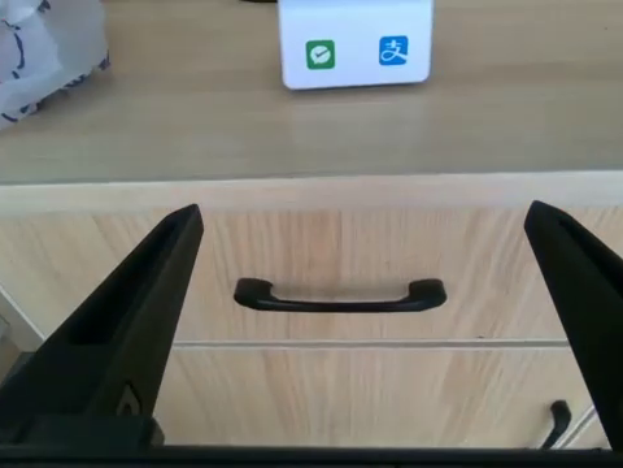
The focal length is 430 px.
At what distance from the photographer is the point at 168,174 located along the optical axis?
20.6 cm

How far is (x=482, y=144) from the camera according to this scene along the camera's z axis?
20.5cm

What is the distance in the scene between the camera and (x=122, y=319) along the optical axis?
0.089m

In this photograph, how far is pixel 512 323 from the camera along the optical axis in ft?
0.858

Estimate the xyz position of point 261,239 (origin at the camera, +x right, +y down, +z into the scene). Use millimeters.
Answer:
(-26, 3, 229)

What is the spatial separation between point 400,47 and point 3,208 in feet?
0.746

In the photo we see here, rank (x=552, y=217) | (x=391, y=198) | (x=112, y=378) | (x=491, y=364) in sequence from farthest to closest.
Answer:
(x=491, y=364)
(x=391, y=198)
(x=552, y=217)
(x=112, y=378)

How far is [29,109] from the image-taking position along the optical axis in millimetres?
255

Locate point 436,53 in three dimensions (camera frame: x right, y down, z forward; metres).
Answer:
(0.085, -0.121, 0.280)

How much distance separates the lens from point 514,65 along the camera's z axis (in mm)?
258

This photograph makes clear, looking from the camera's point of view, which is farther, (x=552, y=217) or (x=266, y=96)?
(x=266, y=96)

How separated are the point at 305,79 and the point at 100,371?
21.6 centimetres

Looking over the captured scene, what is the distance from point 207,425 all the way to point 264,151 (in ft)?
0.992

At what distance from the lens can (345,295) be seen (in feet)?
0.834

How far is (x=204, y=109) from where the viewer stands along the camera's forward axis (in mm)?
248

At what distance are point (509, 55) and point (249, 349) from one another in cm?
26.5

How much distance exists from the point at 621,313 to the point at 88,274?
0.266 meters

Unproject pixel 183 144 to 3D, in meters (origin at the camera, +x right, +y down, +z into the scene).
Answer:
(-0.066, -0.046, 0.223)

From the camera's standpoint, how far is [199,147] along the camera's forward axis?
0.723ft

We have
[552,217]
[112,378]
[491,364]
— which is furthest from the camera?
[491,364]

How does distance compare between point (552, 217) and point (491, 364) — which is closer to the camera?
point (552, 217)

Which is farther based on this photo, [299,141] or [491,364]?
[491,364]

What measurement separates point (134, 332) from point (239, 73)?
23.5 centimetres
